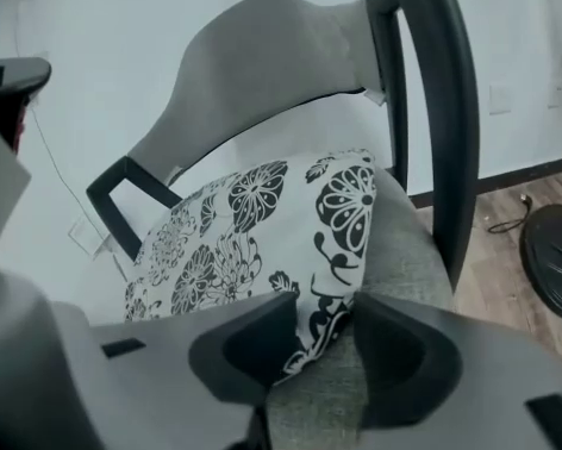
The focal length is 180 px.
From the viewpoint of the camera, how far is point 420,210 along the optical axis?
58.9 cm

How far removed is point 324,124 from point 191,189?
0.665 meters

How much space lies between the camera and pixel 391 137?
0.197 m

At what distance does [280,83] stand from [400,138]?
270mm

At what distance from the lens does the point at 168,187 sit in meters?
0.402

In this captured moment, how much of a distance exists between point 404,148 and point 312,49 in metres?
0.231

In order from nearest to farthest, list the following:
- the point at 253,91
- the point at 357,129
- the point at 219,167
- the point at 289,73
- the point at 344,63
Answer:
the point at 344,63
the point at 289,73
the point at 253,91
the point at 357,129
the point at 219,167

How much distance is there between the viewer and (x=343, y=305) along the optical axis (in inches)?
4.09

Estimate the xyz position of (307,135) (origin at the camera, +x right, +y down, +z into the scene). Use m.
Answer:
(0.075, -0.276, 0.508)

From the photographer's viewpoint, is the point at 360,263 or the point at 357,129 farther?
the point at 357,129

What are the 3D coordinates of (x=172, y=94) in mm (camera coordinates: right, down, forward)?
(-271, -290, 345)

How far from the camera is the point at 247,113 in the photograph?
0.370m

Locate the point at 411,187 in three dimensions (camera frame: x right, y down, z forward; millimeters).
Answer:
(475, -133, 540)

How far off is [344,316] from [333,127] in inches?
20.34

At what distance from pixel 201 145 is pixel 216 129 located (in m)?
0.052

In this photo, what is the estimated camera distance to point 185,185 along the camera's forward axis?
81.3cm

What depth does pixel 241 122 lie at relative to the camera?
0.385 metres

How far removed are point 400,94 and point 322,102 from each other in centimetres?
35.6

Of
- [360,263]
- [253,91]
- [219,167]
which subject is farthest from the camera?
[219,167]

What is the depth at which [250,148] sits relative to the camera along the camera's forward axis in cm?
58.8

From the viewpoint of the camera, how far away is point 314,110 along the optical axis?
44.9 cm

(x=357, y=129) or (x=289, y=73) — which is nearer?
(x=289, y=73)
